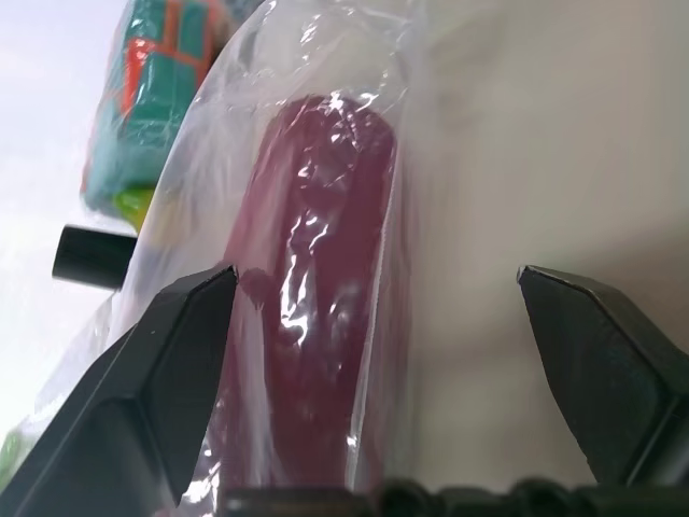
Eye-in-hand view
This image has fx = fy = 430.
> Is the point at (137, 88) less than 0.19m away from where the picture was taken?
no
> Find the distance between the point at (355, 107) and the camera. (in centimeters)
10.5cm
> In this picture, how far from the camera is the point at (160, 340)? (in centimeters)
6.5cm
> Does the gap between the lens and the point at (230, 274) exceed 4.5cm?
yes
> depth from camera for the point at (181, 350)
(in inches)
2.7in
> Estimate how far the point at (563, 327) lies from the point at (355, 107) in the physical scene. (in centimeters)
6.9cm
